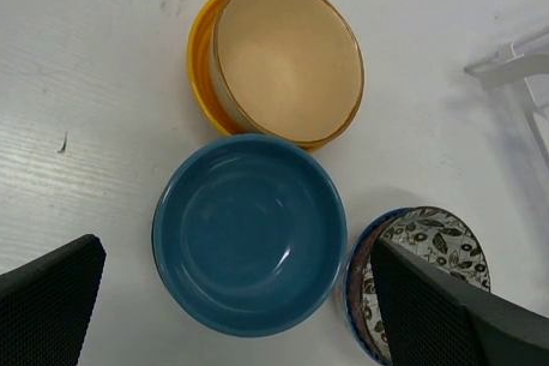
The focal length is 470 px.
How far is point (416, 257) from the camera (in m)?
0.121
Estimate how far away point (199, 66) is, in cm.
30.2
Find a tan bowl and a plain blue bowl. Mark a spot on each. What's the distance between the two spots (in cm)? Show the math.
Tan bowl: pixel (285, 58), depth ≈ 35.3 cm
Plain blue bowl: pixel (248, 234), depth ≈ 30.9 cm
Offset in the image plane ≈ 13.1 cm
Depth offset = 35.3 - 30.9 = 4.4 cm
Distance = sqrt(offset in the image plane^2 + depth offset^2) = sqrt(13.1^2 + 4.4^2) = 13.8 cm
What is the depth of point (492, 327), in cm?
7.8
